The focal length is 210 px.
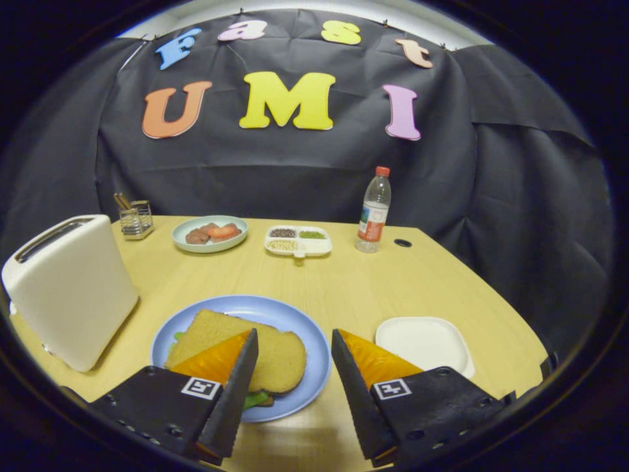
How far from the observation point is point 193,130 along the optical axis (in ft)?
2.043

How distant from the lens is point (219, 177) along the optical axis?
71.6cm

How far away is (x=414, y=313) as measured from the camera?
31.3 cm

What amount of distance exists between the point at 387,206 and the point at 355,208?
36.5 cm

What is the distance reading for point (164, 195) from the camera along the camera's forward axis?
0.684m

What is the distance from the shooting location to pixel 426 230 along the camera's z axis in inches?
35.53

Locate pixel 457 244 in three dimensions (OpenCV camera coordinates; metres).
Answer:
(0.717, 0.042, 0.882)

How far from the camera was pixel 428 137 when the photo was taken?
734 mm

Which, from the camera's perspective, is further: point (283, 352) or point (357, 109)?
point (357, 109)

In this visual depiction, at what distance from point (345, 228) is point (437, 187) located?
1.708 ft

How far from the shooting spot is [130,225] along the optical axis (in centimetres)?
41.2

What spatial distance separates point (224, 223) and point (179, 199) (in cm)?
31.6

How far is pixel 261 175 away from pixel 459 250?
99.2cm

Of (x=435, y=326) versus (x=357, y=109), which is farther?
(x=357, y=109)

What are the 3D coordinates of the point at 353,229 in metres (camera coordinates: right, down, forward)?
(0.132, -0.027, 0.708)

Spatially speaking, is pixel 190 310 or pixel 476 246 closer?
pixel 190 310

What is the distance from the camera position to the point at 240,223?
1.925 ft

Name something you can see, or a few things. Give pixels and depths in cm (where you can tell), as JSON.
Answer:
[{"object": "white divided dish", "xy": [299, 240], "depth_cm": 52.7}, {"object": "blue plate", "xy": [312, 340], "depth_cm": 22.0}, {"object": "water bottle", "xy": [373, 211]}, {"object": "small glass holder", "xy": [135, 217]}, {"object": "white toaster", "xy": [69, 288]}]
